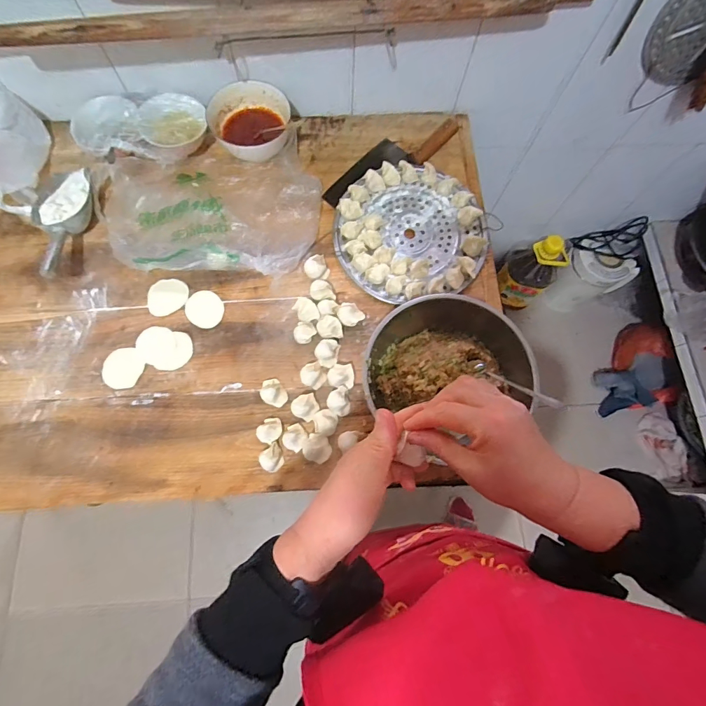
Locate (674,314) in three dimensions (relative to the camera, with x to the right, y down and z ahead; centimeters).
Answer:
(90.0, -10.9, 110.0)

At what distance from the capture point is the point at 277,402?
1.953 ft

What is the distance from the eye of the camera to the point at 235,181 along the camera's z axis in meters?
0.68

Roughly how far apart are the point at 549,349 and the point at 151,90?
135.8 centimetres

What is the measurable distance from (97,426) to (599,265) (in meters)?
1.33

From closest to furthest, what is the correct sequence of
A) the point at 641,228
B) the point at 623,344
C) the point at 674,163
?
the point at 674,163
the point at 641,228
the point at 623,344

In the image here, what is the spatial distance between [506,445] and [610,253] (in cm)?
114.8

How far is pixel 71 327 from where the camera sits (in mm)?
641

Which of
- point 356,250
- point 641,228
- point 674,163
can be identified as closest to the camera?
point 356,250

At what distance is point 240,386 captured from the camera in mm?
618

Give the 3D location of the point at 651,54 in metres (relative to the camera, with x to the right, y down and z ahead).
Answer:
(0.520, -0.519, 0.684)

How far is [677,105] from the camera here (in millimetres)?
786

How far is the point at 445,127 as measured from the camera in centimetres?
72.6

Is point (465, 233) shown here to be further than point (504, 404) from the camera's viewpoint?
Yes

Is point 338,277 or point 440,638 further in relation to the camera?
point 338,277

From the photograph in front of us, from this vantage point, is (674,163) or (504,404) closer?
(504,404)

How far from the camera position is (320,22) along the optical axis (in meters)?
0.57

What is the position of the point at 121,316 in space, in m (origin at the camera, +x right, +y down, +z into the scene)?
(-0.380, -0.059, 0.645)

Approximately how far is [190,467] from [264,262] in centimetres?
33.3

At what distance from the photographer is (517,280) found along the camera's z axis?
1.25 metres

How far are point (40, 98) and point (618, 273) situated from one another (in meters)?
1.48

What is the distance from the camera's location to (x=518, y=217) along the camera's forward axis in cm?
116.7

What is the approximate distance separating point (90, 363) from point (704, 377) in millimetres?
1448
